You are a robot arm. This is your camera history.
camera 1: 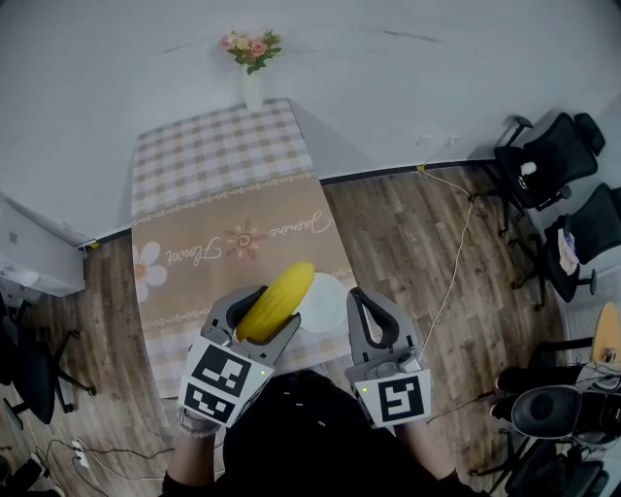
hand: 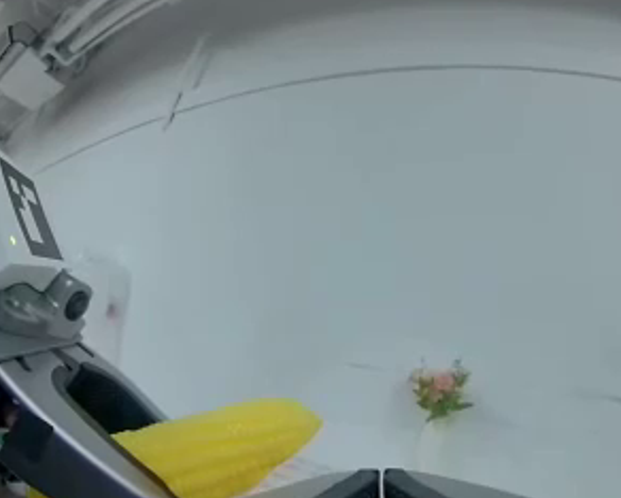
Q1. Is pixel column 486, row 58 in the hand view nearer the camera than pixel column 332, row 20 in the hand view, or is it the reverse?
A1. Pixel column 486, row 58 in the hand view

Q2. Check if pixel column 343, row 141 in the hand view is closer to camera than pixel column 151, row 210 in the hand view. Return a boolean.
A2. True

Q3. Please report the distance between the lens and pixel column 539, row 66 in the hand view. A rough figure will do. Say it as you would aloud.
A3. Eight hundred forty-one millimetres

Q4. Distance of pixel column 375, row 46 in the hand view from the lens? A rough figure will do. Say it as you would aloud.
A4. One thousand one hundred fifty-six millimetres

